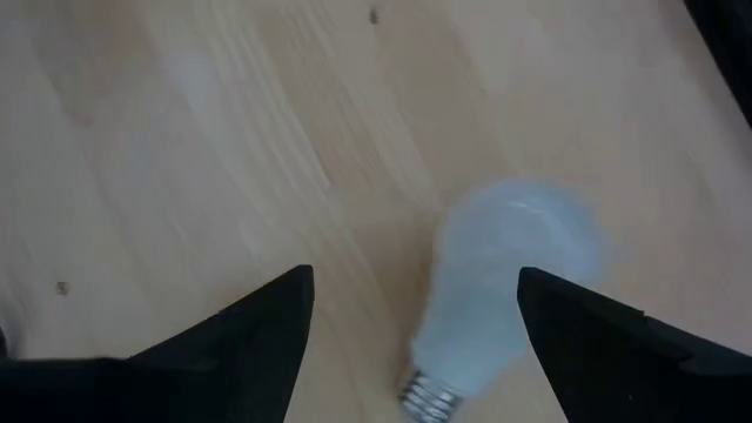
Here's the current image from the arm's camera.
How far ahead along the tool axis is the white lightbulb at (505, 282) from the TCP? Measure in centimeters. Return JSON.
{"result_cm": 3}
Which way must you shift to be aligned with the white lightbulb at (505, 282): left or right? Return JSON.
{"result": "right"}
